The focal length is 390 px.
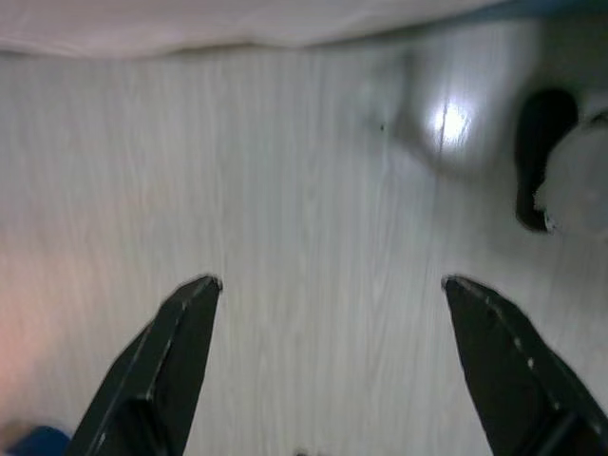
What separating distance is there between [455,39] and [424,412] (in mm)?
637

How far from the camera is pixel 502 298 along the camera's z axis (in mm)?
89

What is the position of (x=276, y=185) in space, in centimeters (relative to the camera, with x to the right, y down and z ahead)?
(-5.2, -6.9, 66.6)

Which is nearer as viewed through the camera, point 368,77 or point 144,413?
point 144,413

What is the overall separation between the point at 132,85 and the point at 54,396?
827 mm

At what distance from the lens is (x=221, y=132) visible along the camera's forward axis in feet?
2.190

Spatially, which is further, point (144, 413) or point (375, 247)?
point (375, 247)

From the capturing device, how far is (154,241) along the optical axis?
0.778 m

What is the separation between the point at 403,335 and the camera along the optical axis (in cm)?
68.5

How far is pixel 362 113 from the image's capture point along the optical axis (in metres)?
0.597

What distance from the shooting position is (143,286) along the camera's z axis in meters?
0.819

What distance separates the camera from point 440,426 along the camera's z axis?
2.347ft

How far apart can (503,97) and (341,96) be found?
0.232m

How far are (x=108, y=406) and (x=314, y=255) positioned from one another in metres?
0.624

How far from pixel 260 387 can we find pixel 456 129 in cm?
62.5

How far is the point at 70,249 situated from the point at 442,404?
0.837m

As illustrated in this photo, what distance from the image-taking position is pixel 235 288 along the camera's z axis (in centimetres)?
75.4

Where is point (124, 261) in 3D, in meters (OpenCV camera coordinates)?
(-0.387, 0.076, 0.820)

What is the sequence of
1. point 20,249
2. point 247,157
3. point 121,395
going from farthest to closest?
1. point 20,249
2. point 247,157
3. point 121,395

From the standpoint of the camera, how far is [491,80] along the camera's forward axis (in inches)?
21.59

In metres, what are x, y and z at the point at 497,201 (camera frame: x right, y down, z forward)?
(0.286, -0.036, 0.579)

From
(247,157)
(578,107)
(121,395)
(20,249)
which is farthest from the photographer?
(20,249)

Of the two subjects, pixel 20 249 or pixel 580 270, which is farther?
pixel 20 249
